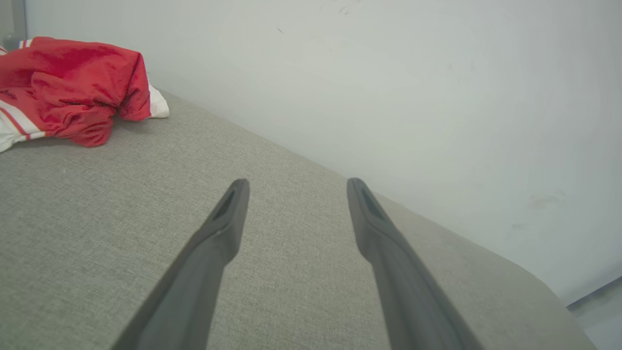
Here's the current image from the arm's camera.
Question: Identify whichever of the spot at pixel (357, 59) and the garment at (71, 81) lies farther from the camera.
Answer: the spot at pixel (357, 59)

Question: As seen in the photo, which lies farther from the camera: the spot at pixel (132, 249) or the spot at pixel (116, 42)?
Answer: the spot at pixel (116, 42)

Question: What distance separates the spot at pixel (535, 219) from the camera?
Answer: approx. 72.0 centimetres

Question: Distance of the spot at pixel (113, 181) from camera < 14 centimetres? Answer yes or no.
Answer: no

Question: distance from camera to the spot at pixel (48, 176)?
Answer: approx. 21.0 centimetres

